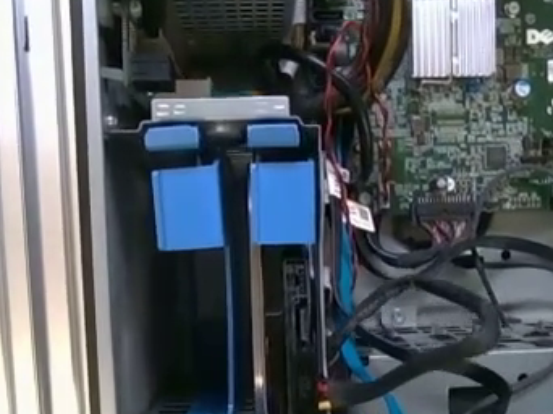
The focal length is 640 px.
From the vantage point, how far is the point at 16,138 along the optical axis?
0.36 m

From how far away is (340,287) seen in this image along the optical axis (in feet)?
0.89

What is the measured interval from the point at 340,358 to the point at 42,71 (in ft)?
0.76

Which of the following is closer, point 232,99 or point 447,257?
point 232,99

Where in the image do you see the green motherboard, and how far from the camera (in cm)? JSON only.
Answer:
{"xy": [537, 102], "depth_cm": 35.5}

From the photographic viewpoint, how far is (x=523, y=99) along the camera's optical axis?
0.35 metres

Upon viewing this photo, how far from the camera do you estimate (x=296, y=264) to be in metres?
0.21

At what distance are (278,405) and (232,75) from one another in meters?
0.20

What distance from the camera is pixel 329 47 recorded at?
1.124 ft

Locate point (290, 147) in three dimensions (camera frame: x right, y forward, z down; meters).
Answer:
(0.004, 0.211, -0.019)

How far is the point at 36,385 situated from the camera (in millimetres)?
347

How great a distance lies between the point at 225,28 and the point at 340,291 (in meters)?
0.13

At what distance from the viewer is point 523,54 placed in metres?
0.36

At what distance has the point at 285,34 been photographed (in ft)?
1.01

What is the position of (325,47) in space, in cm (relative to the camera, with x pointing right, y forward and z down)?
(2.6, 34.4, -8.1)

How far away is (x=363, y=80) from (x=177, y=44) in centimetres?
8.3

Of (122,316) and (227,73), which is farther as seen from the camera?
(227,73)

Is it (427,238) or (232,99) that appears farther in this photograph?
(427,238)
